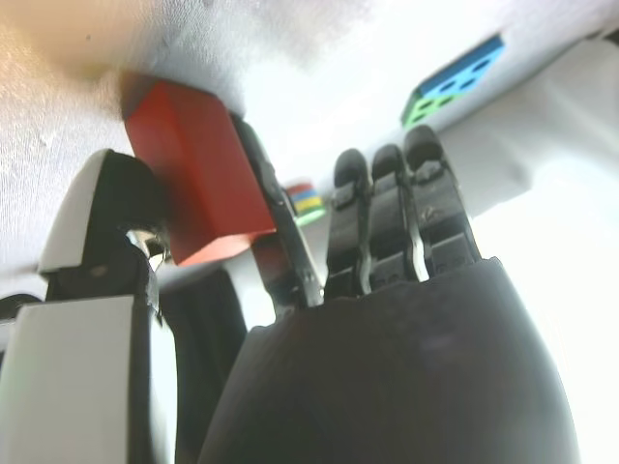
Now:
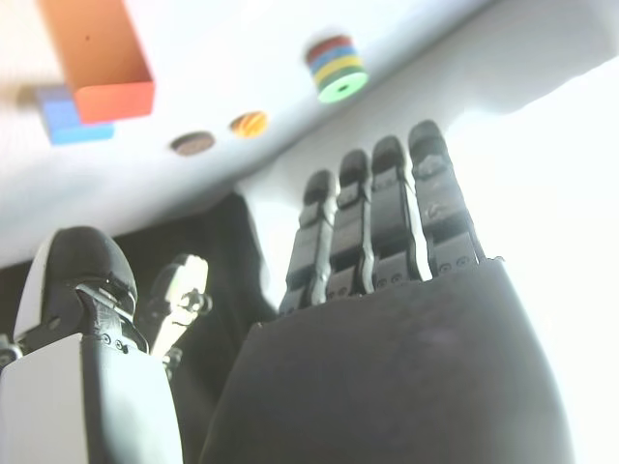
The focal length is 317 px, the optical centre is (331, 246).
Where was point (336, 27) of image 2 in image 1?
[298, 182]
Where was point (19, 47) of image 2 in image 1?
[41, 249]
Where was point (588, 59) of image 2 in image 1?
[511, 191]
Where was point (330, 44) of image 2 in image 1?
[295, 191]
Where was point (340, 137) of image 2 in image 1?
[316, 232]
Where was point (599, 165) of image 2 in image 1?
[531, 274]
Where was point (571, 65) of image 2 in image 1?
[498, 194]
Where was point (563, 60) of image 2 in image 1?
[491, 190]
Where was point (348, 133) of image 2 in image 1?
[322, 229]
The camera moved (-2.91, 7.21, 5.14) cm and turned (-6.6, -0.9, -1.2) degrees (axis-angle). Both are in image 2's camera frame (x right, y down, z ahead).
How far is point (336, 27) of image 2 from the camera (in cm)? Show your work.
Same point in image 1: (298, 182)
Lens distortion: small
Corrected for the turn = (298, 182) rotated by (6.6, 0.9, 1.2) degrees = (304, 142)
Disparity in y = 142 - 27 = 115 px
Pixels from centre = 142 - 246 = -104 px
Depth = (focal length * move down - pixels from centre * move ahead) / disparity = (317 * 7.21 - (-104) * 5.14) / 115 = (2285.57 - (-534.56)) / 115 = 2820.13 / 115 = 24.5 cm
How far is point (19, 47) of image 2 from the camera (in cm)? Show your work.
Same point in image 1: (41, 249)
Lens distortion: too large to triangulate
Depth by eye ~ 14.9 cm
